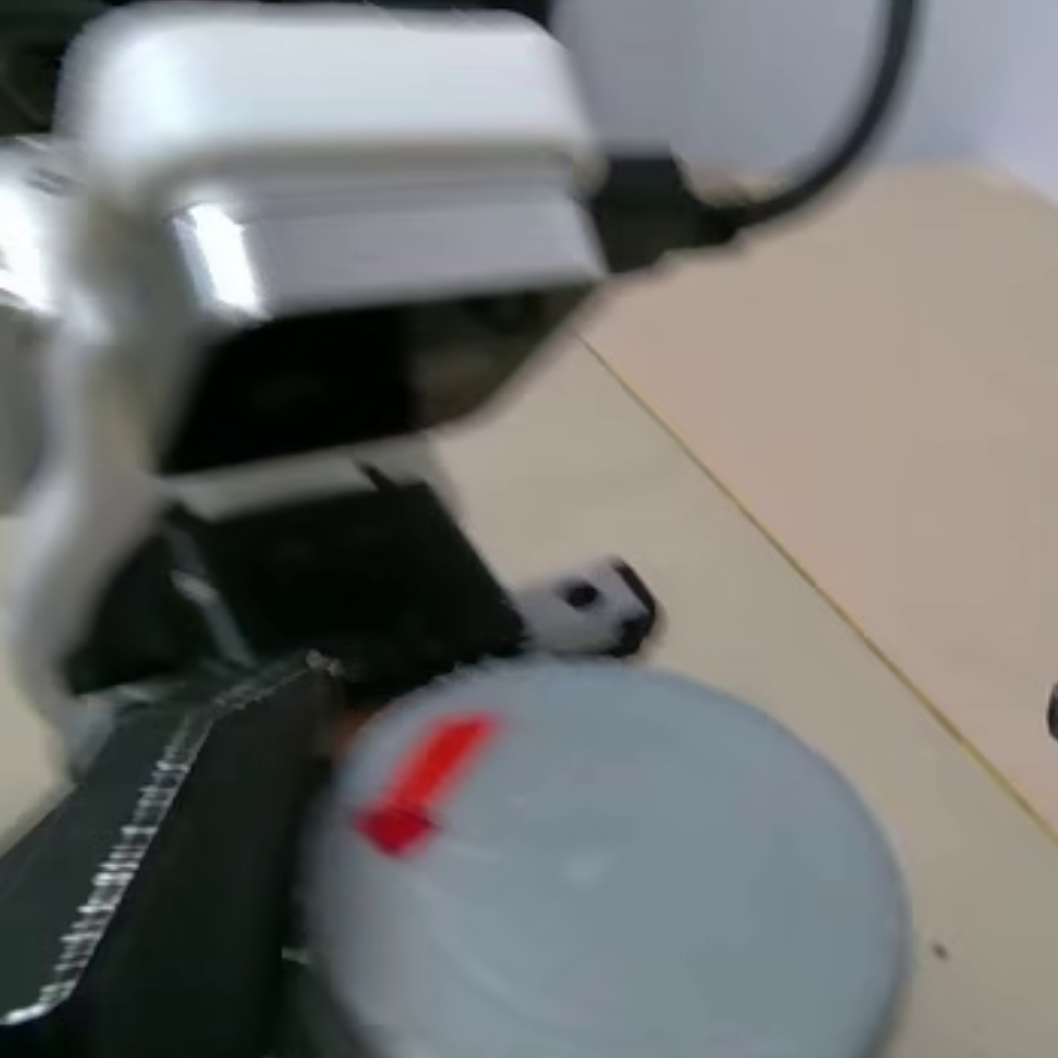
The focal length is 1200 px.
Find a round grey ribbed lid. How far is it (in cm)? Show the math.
Location: (626, 959)
Edges: (307, 890), (904, 944)
Span in pixels = sqrt((904 - 307)^2 + (944 - 890)^2) = 599 px
Physical span ≈ 4.3 cm
Depth = focal length * physical span / span in pixels = 1200 * 4.3 / 599 = 8.6 cm
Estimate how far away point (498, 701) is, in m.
0.10
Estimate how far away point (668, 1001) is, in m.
0.08
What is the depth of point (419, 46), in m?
0.11
